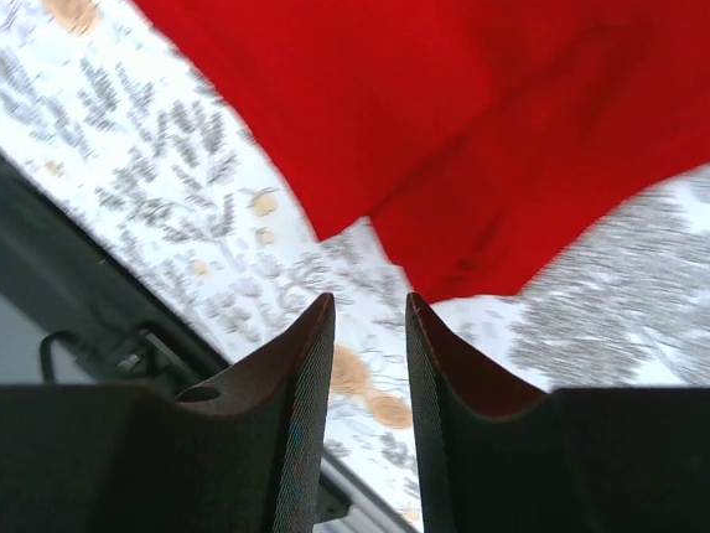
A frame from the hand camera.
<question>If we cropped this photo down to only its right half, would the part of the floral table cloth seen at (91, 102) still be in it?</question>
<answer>no</answer>
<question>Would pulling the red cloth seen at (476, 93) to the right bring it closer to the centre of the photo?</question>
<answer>no</answer>
